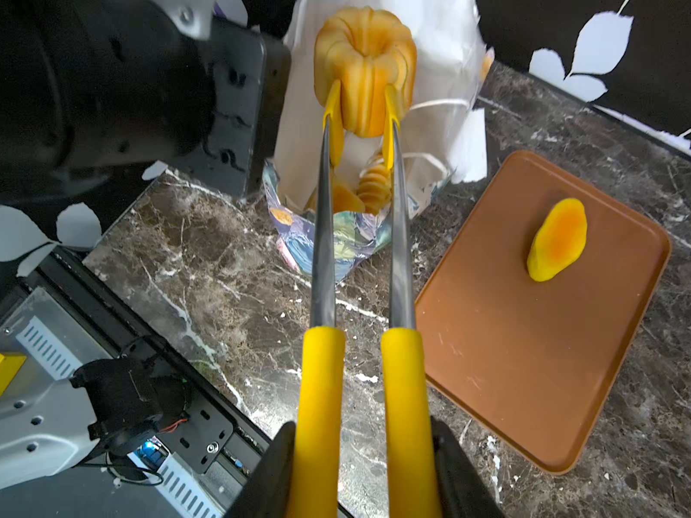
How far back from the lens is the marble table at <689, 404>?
389mm
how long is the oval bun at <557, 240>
123mm
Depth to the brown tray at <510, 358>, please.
408mm
